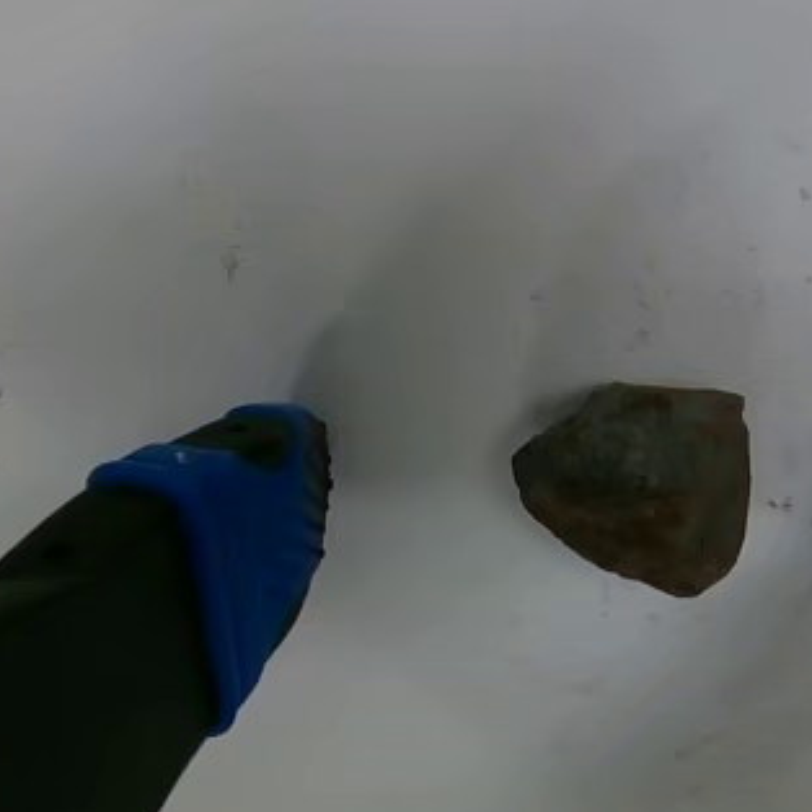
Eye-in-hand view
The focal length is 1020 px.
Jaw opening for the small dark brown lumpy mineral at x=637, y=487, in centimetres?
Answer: around 2.5 centimetres
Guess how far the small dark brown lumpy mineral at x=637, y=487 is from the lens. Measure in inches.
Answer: around 3.9 inches
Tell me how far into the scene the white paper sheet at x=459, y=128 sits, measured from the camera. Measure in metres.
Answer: around 0.101 metres
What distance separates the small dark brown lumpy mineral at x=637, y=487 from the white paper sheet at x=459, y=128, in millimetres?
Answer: around 40 millimetres
